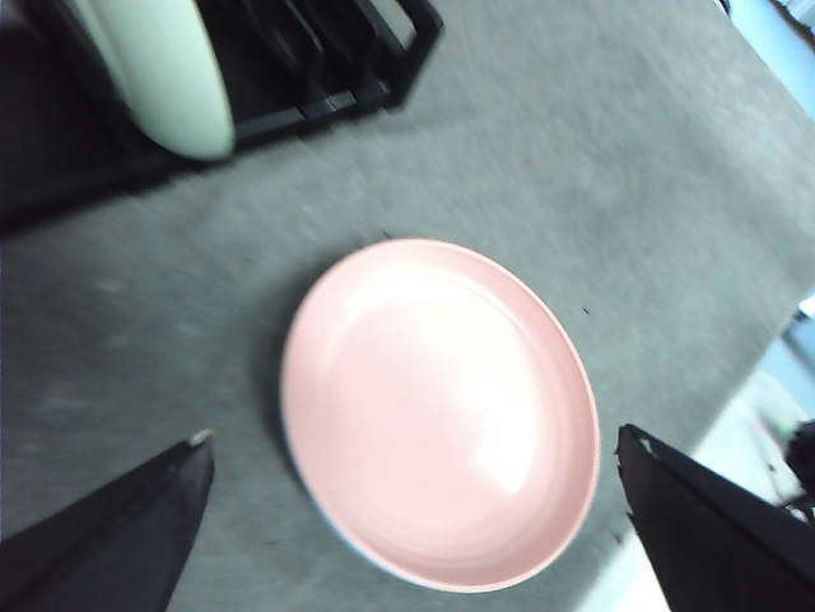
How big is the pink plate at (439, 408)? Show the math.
Real size ≈ 20.5 cm
Opposite edges: (337, 262), (541, 569)
Size in pixels = √((541 - 337)² + (569 - 262)²) = 369 px
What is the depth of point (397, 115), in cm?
44.6
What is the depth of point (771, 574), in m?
0.076
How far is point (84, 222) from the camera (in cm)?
32.0
